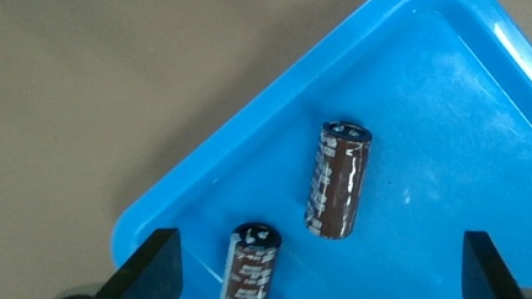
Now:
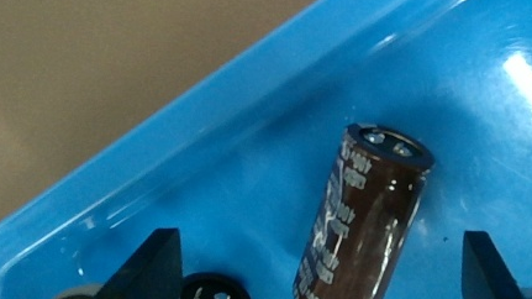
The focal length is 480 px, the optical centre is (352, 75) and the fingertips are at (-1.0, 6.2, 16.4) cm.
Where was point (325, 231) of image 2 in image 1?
[317, 183]
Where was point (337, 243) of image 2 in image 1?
[324, 188]
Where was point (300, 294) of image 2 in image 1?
[308, 221]
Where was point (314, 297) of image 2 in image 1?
[316, 220]
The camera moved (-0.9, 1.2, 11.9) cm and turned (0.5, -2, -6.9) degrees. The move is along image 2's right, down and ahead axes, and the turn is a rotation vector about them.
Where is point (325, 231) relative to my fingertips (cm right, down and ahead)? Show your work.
In image 1: (317, 183)
Lens distortion: small
With the camera's turn undone = (317, 183) rotated by (-0.5, 2, 6.9) degrees = (321, 183)
Parallax in y = 183 − 231 = -48 px
Pixels from centre = 183 − 75 = 108 px
Depth = (focal length × move down − pixels from centre × move ahead) / parallax = (480 × 1.2 − 108 × 11.9) / (-48) = (576 − 1285.2) / (-48) = -709.2 / (-48) = 14.8 cm
Right of the camera = (x − centre x) × depth / focal length = (325 − 352) × 14.8 / 480 = -0.8 cm
Down from the camera = (y − centre y) × depth / focal length = (231 − 75) × 14.8 / 480 = 4.8 cm
From the fingertips = (right, down, depth) − fingertips = (-0.8, 4.8, 14.8) − (-1.0, 6.2, 16.4) = (0.2, -1.4, -1.6) cm
Between the fingers? maybe
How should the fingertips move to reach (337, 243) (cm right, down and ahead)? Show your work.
In image 1: (324, 188)
Lens distortion: small
With the camera's turn undone = (324, 188) rotated by (-0.5, 2, 6.9) degrees = (327, 189)
Parallax in y = 189 − 243 = -54 px
Pixels from centre = 189 − 75 = 114 px
Depth = (focal length × move down − pixels from centre × move ahead) / parallax = (480 × 1.2 − 114 × 11.9) / (-54) = (576 − 1356.6) / (-54) = -780.6 / (-54) = 14.5 cm
Right of the camera = (x − centre x) × depth / focal length = (337 − 352) × 14.5 / 480 = -0.5 cm
Down from the camera = (y − centre y) × depth / focal length = (243 − 75) × 14.5 / 480 = 5.1 cm
From the fingertips = (right, down, depth) − fingertips = (-0.5, 5.1, 14.5) − (-1.0, 6.2, 16.4) = (0.5, -1.1, -1.9) cm
Between the fingers? maybe
